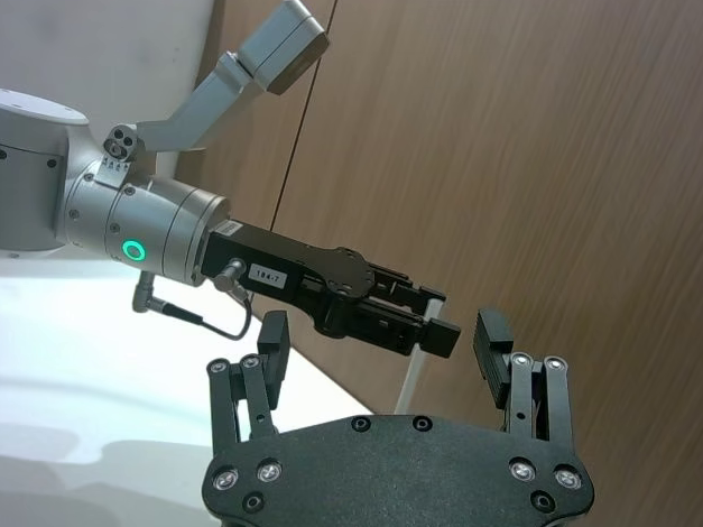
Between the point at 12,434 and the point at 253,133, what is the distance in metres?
0.613

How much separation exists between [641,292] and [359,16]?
53.0 cm

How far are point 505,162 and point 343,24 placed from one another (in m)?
0.371

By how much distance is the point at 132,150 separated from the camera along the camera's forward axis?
0.244 m

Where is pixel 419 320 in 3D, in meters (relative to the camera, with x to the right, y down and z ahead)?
(0.038, 0.031, 0.244)

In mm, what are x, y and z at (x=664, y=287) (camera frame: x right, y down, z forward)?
(259, 20, 360)

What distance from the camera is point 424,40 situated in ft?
1.817

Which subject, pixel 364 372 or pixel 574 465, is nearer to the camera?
pixel 574 465

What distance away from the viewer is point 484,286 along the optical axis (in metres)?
0.465

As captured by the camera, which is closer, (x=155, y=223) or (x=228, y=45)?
(x=155, y=223)

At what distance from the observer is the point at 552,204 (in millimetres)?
426

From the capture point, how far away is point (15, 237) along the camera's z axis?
0.249 metres

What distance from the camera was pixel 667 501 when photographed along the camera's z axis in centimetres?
34.9

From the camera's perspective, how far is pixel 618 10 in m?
0.401

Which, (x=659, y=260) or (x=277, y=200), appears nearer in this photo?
(x=659, y=260)

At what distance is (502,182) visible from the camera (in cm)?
46.5

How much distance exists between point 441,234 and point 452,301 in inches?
3.07

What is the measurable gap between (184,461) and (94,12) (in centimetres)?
84.9

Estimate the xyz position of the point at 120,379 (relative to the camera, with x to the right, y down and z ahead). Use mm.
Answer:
(-255, 128, 485)

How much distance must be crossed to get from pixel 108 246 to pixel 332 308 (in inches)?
5.27

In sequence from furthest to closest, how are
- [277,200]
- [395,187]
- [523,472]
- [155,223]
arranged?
[277,200]
[395,187]
[155,223]
[523,472]

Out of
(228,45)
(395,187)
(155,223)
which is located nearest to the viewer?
(155,223)

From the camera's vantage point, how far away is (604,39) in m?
0.407
